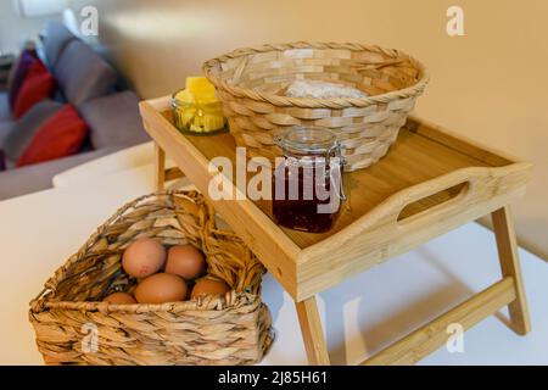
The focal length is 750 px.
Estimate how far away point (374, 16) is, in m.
1.077
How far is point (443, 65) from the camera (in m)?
1.009
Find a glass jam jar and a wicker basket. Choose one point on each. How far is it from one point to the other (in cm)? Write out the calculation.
Glass jam jar: pixel (308, 180), depth ≈ 73.8 cm
Wicker basket: pixel (154, 323), depth ≈ 78.6 cm
Difference across the image ≈ 21.8 cm
Depth difference = 78.6 - 73.8 = 4.8 cm
Distance = √(difference across the image² + depth difference²) = √(21.8² + 4.8²) = 22.3 cm
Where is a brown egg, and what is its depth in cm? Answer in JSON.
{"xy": [161, 289], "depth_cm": 89.9}
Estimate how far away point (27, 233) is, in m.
1.076
